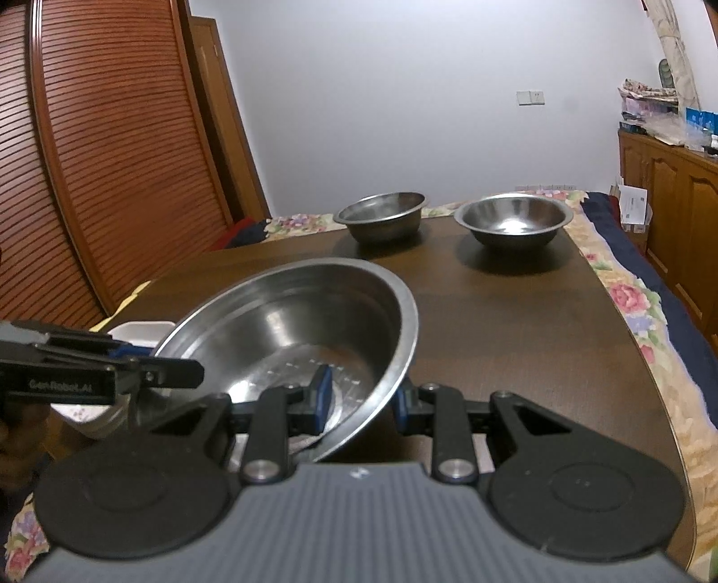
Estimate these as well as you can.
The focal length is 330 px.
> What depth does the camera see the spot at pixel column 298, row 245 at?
Around 49.5 cm.
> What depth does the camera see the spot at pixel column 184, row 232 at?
Maybe 112.1 cm.
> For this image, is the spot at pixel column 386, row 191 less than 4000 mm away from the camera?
Yes.
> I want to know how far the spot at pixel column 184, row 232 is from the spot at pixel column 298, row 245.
Close to 86.6 cm.
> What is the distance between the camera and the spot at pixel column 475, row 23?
135.5 cm or so.
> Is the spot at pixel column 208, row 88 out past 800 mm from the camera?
Yes.
